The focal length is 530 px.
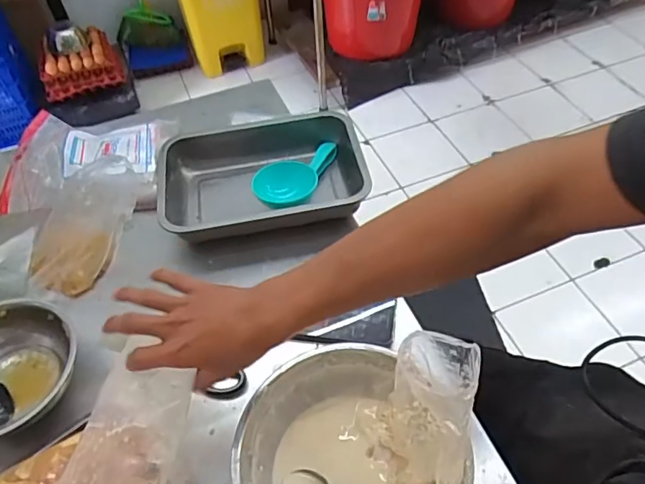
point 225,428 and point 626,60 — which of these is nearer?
point 225,428

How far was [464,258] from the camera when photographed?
38.8cm

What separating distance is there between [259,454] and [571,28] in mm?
2406

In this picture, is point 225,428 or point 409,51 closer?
point 225,428

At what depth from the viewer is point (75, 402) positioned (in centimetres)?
67.3

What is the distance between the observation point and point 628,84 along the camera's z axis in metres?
2.216

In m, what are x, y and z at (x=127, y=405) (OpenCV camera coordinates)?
(-0.189, 0.157, 0.511)

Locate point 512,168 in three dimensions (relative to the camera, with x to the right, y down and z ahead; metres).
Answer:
(0.131, -0.050, 0.360)

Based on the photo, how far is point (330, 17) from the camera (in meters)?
2.145

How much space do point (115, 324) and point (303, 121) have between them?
49.2 cm

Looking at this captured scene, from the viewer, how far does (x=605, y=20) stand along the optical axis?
2347 millimetres

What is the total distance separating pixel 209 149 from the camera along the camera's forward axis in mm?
863

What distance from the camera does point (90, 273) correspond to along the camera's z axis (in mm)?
720

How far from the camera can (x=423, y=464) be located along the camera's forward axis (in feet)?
1.729

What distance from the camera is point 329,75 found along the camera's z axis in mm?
2166

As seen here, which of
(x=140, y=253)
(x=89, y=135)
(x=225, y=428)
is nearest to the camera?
(x=225, y=428)

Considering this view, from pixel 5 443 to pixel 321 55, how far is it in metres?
1.846

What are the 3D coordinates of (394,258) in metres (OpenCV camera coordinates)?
(0.054, 0.012, 0.399)

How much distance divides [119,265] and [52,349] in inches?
6.02

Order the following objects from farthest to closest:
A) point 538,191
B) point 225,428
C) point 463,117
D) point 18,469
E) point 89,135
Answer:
point 463,117
point 89,135
point 225,428
point 18,469
point 538,191

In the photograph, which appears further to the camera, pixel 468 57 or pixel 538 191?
pixel 468 57

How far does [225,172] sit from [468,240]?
573 millimetres

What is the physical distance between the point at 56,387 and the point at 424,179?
1.542m
